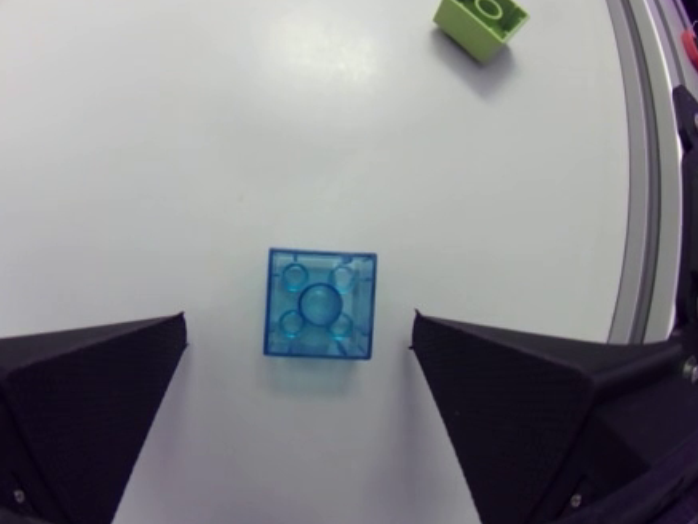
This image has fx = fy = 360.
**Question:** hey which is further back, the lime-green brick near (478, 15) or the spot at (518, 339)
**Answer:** The lime-green brick near (478, 15) lies farther out.

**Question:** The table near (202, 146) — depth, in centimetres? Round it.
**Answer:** Close to 12 centimetres.

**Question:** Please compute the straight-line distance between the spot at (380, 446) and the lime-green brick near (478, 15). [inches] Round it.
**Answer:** About 7 inches apart.

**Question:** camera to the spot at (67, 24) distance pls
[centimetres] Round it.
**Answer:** 11 centimetres from the camera.

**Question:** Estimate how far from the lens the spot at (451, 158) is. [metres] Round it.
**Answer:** Maybe 0.13 metres.

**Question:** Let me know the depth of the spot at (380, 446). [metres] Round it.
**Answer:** The spot at (380, 446) sits about 0.13 metres away.

